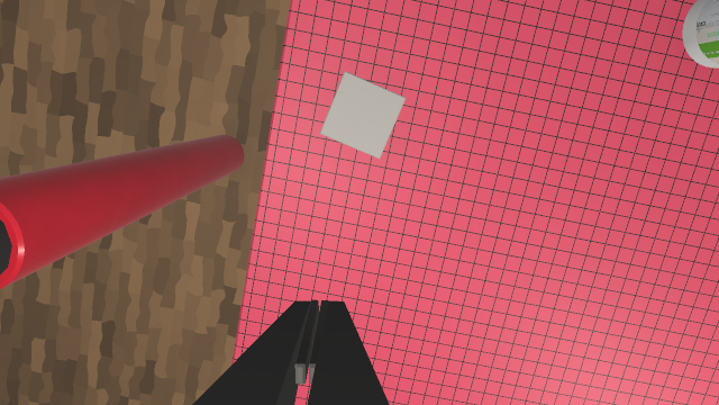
(1) Estimate, in the real 3D scene, the distance from the point at 3,381 to the block at 362,115.
Solution: About 1.361 metres, straight-line.
(2) Which one's further back, the block at 362,115 or the point at 308,225?
Solution: That's the point at 308,225.
(3) please estimate depth for the point at 428,302
Solution: Looks like 0.404 metres.
(4) depth from camera for the point at 398,210
Solution: It's 0.388 metres away.
(5) Now determine: the point at 404,348 or the point at 214,83, which is farther from the camera?
Solution: The point at 214,83 is the farther one.
